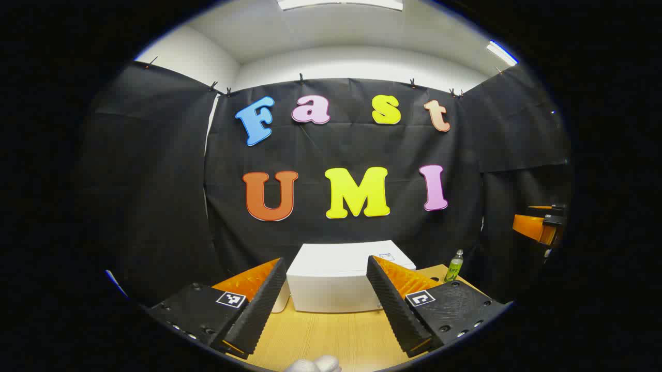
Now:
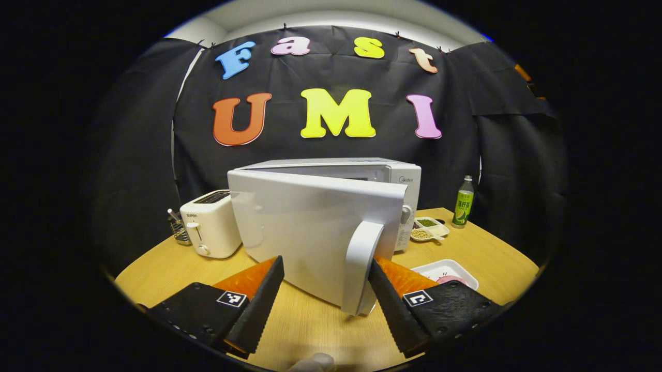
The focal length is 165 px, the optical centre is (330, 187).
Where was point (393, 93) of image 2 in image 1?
[407, 167]
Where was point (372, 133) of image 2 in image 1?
[387, 212]
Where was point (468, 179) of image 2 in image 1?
[459, 252]
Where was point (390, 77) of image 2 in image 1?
[405, 147]
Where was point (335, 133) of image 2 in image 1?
[355, 214]
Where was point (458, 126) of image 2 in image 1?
[464, 189]
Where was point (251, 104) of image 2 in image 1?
[279, 182]
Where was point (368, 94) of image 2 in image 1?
[385, 171]
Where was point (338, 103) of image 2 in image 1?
[358, 184]
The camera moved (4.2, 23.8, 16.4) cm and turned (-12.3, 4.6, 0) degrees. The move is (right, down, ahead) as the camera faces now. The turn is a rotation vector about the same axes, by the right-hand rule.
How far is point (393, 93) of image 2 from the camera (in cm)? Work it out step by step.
In image 1: (407, 167)
Lens distortion: too large to triangulate
Depth by eye: about 67.9 cm
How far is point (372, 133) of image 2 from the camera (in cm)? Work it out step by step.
In image 1: (387, 212)
Lens distortion: too large to triangulate
Depth by eye: about 71.6 cm
